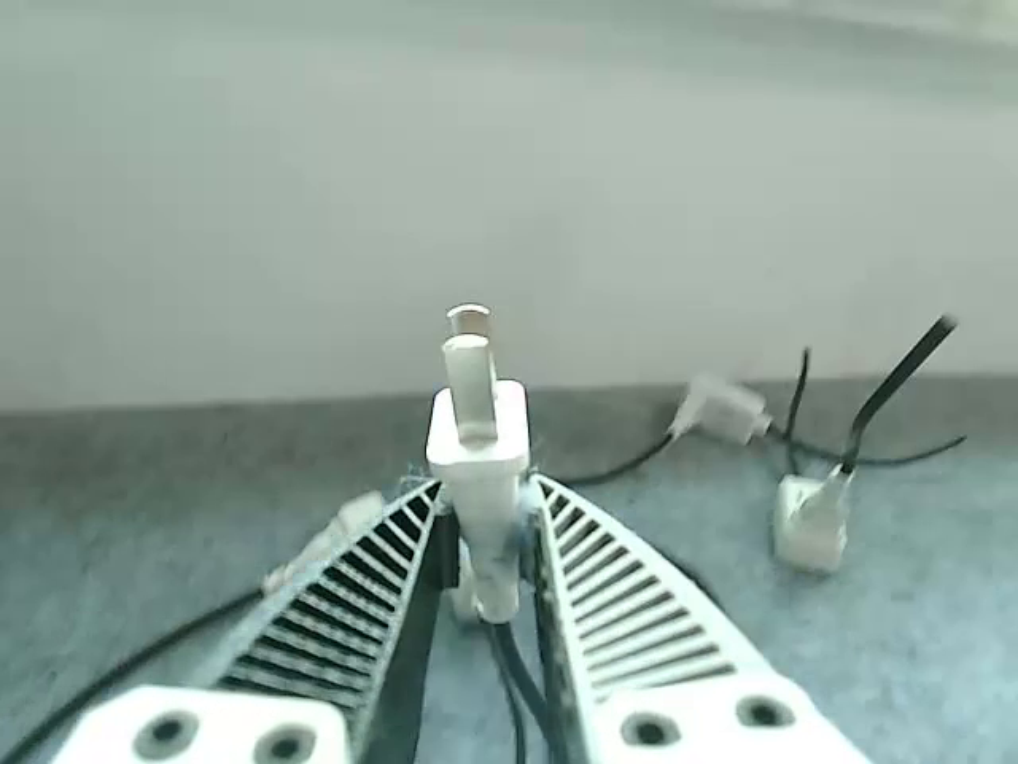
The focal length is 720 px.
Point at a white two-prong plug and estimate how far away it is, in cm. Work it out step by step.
Pixel: (812, 513)
Opposite edges: (776, 513), (845, 520)
Apparent size = √((845 − 776)² + (520 − 513)²) = 69 px
Actual size ≈ 3.4 cm
Distance from the camera = focal length × actual size ÷ apparent size = 720 × 3.4 ÷ 69 = 35.5 cm
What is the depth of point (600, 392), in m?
0.503
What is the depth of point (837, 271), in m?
0.501
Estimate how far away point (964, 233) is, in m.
0.509
